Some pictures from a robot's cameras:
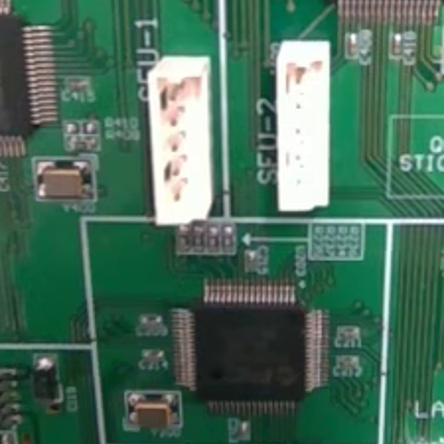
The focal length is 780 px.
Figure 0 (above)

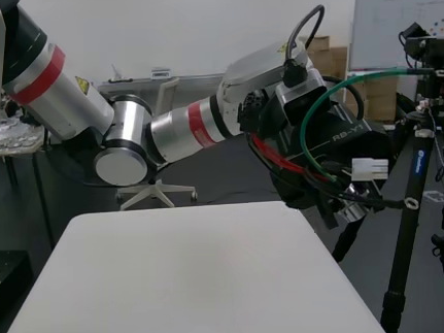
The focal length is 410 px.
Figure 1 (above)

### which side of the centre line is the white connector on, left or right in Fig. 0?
Right

